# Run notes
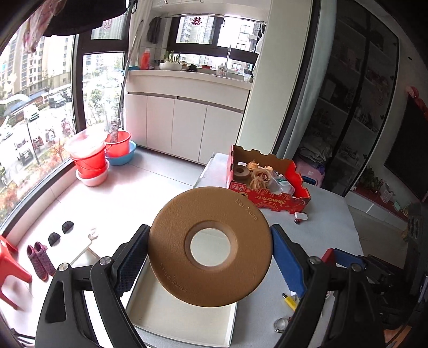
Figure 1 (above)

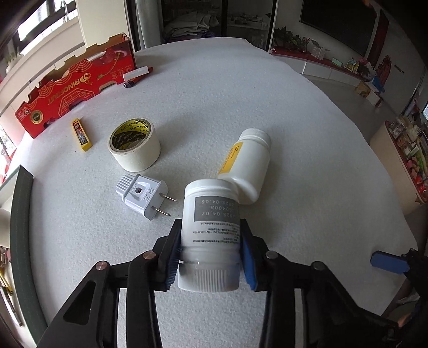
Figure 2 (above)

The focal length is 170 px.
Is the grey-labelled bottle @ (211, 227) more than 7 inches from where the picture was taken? no
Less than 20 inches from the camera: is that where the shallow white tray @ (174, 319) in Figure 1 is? yes
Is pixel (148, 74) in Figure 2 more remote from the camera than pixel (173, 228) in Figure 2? yes
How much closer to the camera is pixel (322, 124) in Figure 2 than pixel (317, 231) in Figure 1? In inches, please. 11.5 inches
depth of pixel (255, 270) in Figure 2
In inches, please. 2.7 inches
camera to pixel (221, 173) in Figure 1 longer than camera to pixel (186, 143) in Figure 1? no
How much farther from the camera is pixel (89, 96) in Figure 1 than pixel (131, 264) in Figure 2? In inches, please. 37.3 inches
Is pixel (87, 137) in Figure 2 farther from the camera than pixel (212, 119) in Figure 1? no
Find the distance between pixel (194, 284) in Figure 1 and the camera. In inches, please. 3.4 inches
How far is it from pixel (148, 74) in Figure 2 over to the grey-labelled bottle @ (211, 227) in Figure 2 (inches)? 12.5 inches
